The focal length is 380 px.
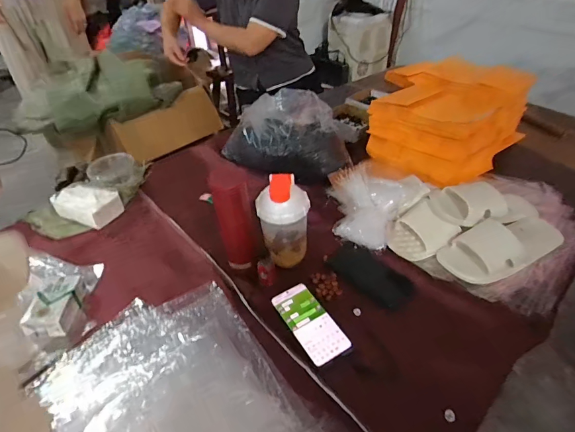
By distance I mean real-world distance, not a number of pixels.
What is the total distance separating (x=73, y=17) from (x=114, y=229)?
67.25 inches

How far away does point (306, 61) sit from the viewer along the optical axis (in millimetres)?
1674

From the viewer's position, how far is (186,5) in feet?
4.673

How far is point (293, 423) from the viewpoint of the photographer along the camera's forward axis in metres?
0.544

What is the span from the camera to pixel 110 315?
28.67 inches

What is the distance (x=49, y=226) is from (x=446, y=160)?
1012 millimetres

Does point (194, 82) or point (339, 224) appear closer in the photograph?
point (339, 224)

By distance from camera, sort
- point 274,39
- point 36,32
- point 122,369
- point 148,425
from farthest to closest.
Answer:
point 36,32 > point 274,39 > point 122,369 > point 148,425

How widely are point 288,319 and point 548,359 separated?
1255 millimetres

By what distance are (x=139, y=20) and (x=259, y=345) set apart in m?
2.386

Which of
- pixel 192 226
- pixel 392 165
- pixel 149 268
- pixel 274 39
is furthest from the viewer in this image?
pixel 274 39

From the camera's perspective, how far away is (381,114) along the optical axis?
1.060 m

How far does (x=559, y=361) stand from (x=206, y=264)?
138.3 cm

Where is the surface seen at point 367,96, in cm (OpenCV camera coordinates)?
(31.7, -47.1, 149.0)

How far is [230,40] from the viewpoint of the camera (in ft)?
4.943

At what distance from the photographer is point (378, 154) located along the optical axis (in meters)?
1.159

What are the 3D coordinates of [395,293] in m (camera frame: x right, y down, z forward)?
(0.200, 0.144, 0.698)

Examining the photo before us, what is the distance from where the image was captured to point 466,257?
79.0cm

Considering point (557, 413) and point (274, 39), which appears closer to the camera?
point (557, 413)

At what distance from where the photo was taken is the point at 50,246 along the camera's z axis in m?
0.897

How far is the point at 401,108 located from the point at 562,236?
479 millimetres

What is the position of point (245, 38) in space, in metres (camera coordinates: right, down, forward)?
(-0.162, -0.695, 1.501)
